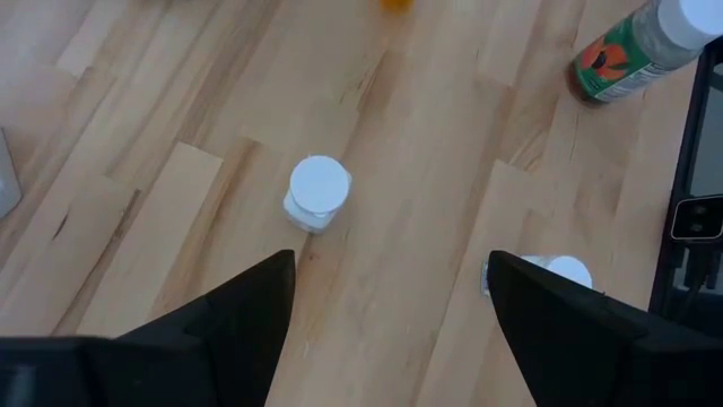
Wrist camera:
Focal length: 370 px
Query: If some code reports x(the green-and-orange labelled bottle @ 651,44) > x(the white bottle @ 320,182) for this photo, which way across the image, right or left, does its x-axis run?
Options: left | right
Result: right
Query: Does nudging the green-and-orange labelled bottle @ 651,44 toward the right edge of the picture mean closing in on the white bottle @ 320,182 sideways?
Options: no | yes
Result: no
